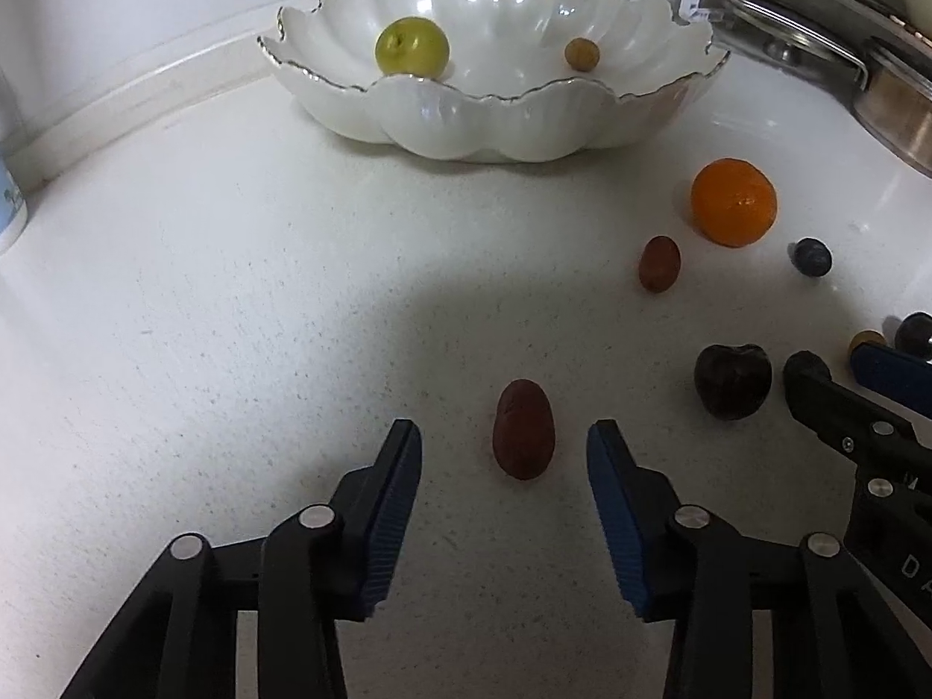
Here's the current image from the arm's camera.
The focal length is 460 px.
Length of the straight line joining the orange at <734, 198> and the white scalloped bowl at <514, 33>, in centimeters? about 24.8 centimeters
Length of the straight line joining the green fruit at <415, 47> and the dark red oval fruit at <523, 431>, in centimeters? about 23.7 centimeters
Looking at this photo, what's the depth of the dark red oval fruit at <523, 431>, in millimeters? about 135 millimeters
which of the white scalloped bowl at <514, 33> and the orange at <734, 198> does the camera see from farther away the white scalloped bowl
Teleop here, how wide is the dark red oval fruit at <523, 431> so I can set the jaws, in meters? about 0.019 meters
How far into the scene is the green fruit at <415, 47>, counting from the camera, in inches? about 9.7 inches
